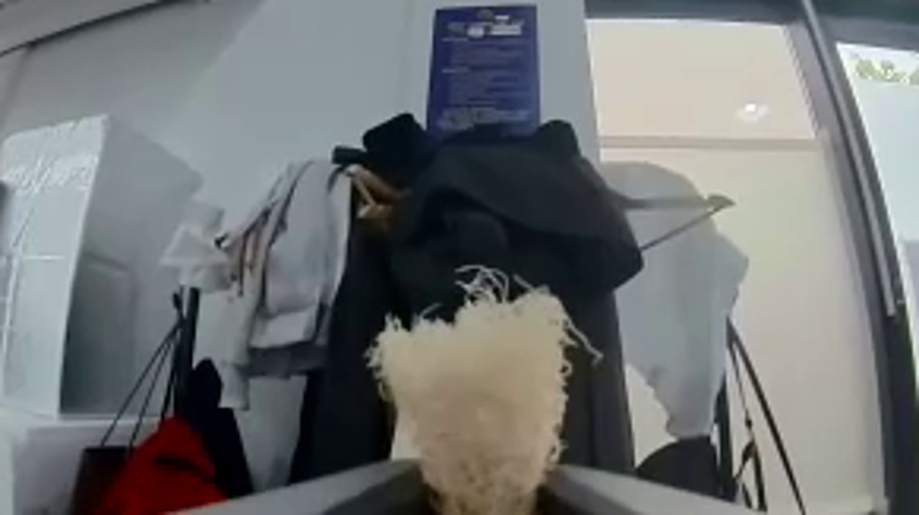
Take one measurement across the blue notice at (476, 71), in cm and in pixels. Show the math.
Physical size ~ 30.1 cm
Opposite edges: (431, 74), (538, 69)
Size in pixels = sqrt((538 - 431)**2 + (74 - 69)**2) = 107 px
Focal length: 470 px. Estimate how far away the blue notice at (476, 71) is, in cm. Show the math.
Depth = focal length * physical size / size in pixels = 470 * 30.1 / 107 = 132.2 cm
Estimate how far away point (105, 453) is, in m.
0.649
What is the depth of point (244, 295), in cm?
79.3
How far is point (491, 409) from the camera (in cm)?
8.7
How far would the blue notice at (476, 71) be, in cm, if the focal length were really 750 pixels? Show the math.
Depth = focal length * physical size / size in pixels = 750 * 30.1 / 107 = 211.0 cm
